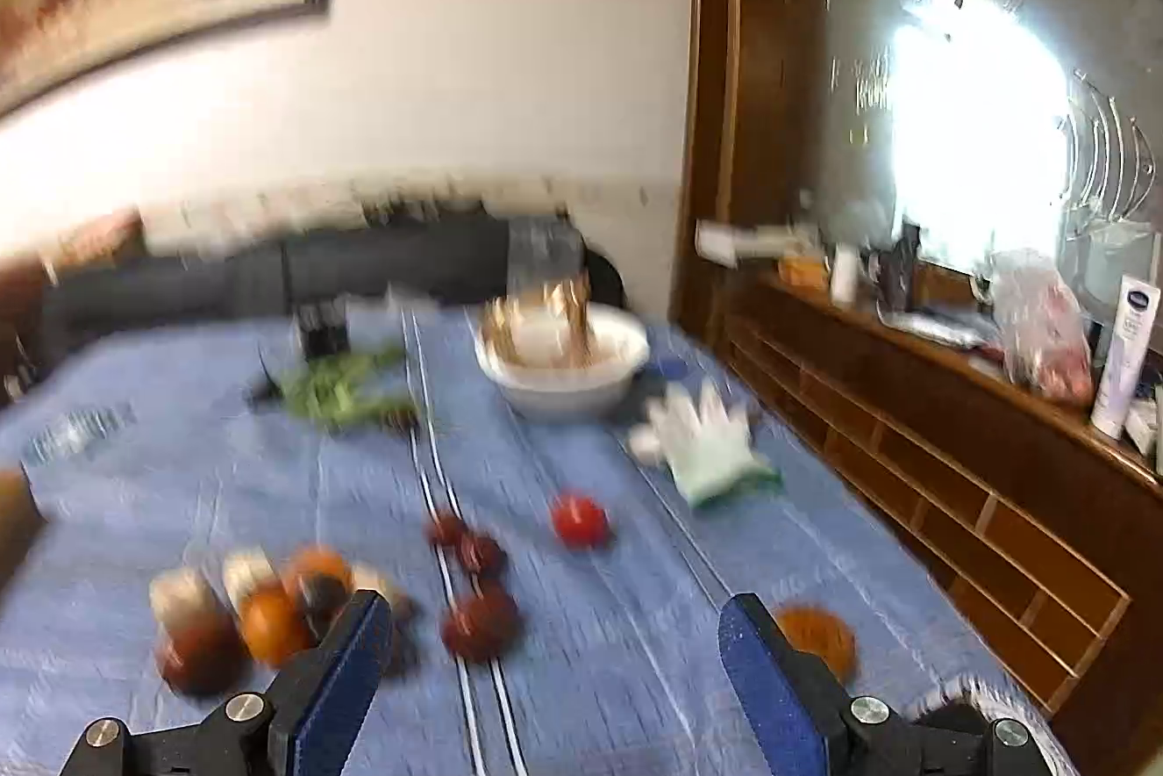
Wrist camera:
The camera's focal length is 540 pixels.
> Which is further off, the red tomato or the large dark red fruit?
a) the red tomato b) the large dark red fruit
a) the red tomato
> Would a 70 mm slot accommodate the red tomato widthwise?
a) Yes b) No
a) Yes
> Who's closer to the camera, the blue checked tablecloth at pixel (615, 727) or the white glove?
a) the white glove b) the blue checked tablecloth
b) the blue checked tablecloth
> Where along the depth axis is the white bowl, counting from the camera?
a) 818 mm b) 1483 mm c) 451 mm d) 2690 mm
c) 451 mm
